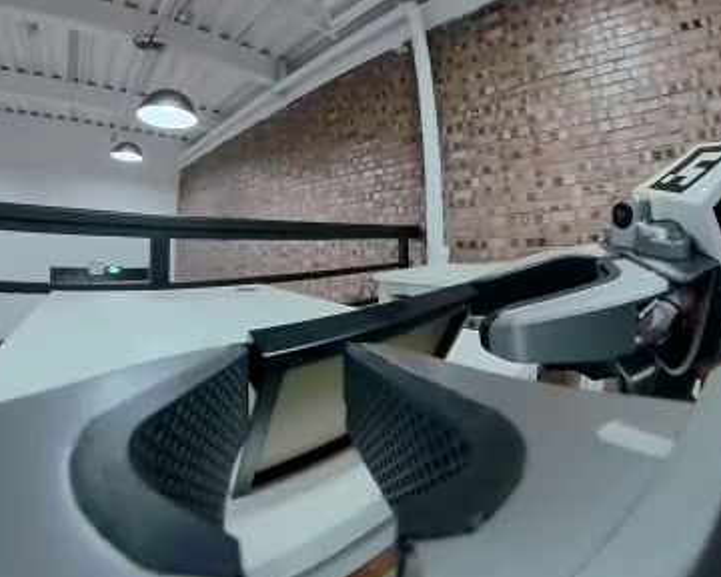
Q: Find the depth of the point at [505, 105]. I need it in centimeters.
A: 156.7 centimeters, roughly.
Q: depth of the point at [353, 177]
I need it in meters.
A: 2.413 meters.
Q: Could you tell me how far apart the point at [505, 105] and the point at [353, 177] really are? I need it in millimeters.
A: Estimated: 1296 millimeters.
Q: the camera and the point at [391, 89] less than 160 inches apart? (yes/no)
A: yes
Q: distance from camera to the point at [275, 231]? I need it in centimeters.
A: Depth: 116.6 centimeters.
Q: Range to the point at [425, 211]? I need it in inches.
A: It's roughly 80.5 inches from the lens.
